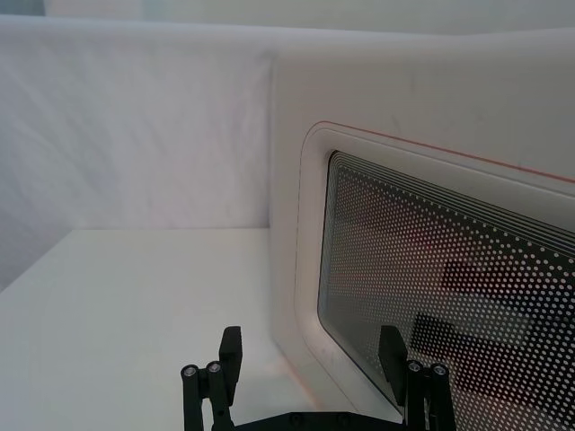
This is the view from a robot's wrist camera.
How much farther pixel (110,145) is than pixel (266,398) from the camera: 0.206 m.
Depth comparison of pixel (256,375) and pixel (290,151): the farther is pixel (256,375).
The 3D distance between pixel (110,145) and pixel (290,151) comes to 0.373 m.
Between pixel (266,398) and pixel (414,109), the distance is 0.261 m.
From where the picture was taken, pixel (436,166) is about 0.146 m away.
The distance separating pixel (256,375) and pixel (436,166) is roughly 0.257 m.
